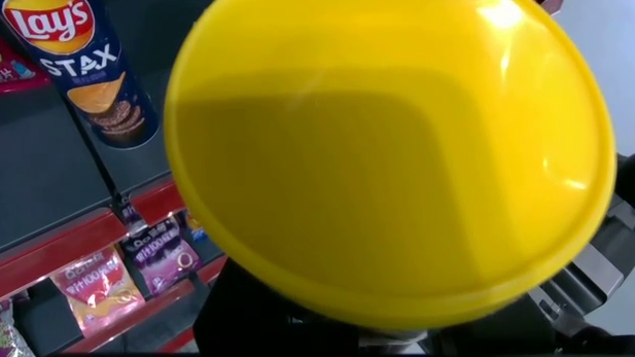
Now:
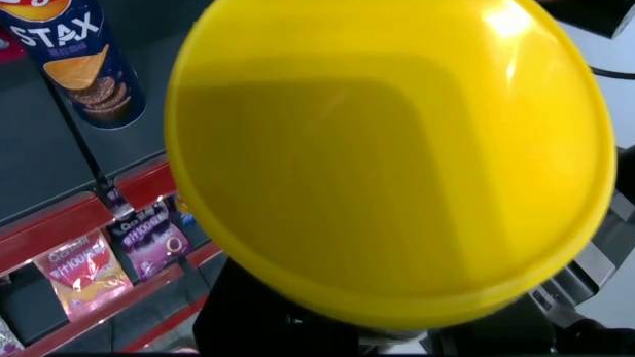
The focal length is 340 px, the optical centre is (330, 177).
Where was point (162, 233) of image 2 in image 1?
[173, 249]
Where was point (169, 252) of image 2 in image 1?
[180, 268]
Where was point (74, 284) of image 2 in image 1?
[89, 300]
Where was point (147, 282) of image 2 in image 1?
[159, 297]
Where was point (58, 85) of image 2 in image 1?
[78, 110]
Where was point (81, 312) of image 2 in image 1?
[95, 327]
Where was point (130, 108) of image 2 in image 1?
[144, 129]
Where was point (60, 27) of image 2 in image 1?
[83, 58]
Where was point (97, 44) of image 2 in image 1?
[115, 72]
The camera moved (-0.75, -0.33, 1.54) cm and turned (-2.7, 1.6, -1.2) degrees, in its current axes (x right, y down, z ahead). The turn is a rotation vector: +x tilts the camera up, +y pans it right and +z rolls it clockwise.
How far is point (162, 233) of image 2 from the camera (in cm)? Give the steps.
In image 1: (173, 249)
Lens distortion: small
Without the rotation = (173, 249) rotated by (2.7, -1.6, 1.2) degrees = (161, 230)
Disparity in y = 230 - 233 = -3 px, too small to triangulate
Depth ≈ 68.3 cm
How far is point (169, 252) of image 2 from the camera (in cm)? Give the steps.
In image 1: (180, 268)
Lens distortion: small
Without the rotation = (180, 268) rotated by (2.7, -1.6, 1.2) degrees = (169, 249)
Disparity in y = 249 - 252 = -3 px, too small to triangulate
Depth ≈ 67.6 cm
